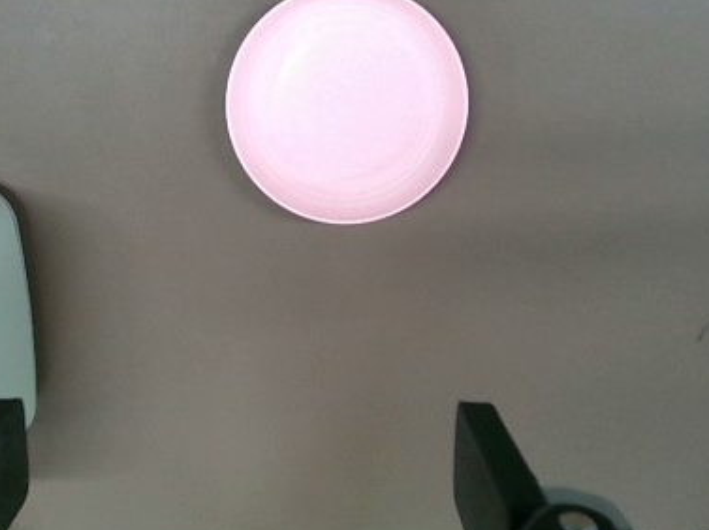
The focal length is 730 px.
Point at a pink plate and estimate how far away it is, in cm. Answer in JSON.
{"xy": [348, 87], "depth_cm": 62.0}
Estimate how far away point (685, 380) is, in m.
0.65
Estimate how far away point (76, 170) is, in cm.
64.3
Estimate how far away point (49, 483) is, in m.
0.69
